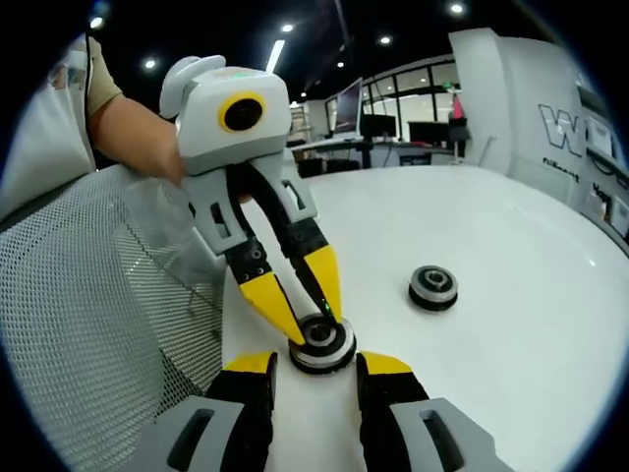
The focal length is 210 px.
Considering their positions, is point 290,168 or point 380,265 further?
point 380,265

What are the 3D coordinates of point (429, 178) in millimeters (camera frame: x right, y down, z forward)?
(333, -211, 522)

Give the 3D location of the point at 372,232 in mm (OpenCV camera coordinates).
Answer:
(74, -23, 266)

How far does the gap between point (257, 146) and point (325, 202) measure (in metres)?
0.301

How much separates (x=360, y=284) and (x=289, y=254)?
0.081m

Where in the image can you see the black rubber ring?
(341, 339)

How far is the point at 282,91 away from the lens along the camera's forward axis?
0.079 m

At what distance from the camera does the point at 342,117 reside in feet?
2.513

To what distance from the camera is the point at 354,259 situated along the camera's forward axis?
21.8cm

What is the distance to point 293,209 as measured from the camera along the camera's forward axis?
127 millimetres

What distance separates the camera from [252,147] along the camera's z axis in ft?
0.318

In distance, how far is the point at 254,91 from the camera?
0.071 meters

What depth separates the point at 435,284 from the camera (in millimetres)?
140

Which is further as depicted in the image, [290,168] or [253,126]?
[290,168]

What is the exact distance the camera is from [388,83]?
2866 mm

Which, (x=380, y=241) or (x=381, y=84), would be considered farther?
(x=381, y=84)

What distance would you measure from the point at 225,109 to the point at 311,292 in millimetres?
116

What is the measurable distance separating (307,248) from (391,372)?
84mm
